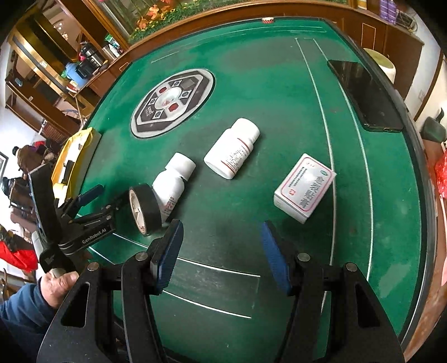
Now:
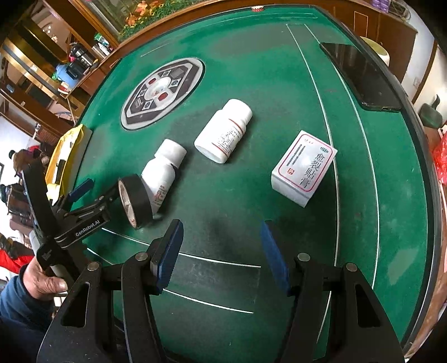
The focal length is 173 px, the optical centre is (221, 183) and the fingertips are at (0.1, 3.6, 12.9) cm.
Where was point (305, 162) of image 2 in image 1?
[306, 184]
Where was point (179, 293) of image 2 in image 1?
[182, 296]
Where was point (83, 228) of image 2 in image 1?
[90, 236]
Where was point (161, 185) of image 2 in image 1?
[171, 196]
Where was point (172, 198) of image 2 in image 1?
[180, 209]
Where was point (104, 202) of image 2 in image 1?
[111, 212]
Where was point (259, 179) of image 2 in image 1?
[263, 195]
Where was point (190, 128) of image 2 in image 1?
[200, 142]
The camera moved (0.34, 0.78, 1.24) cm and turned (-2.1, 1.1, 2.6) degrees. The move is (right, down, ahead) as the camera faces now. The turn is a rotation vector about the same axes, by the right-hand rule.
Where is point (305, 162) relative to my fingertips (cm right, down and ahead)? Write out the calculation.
Same point in image 1: (306, 184)
Lens distortion: too large to triangulate
Estimated depth ≈ 11.0 cm
Right of the camera ≈ 5.9 cm
Down from the camera ≈ -1.5 cm
Offset = (right, down, depth) − fingertips = (5.9, -1.5, 11.0) − (0.1, 3.6, 12.9) = (5.8, -5.1, -1.9) cm
Between the fingers? no
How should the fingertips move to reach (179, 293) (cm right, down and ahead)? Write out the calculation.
Same point in image 1: (182, 296)
Lens distortion: too large to triangulate
Estimated depth ≈ 14.2 cm
Right of the camera ≈ -4.1 cm
Down from the camera ≈ 10.8 cm
Offset = (right, down, depth) − fingertips = (-4.1, 10.8, 14.2) − (0.1, 3.6, 12.9) = (-4.2, 7.2, 1.3) cm
Between the fingers? no
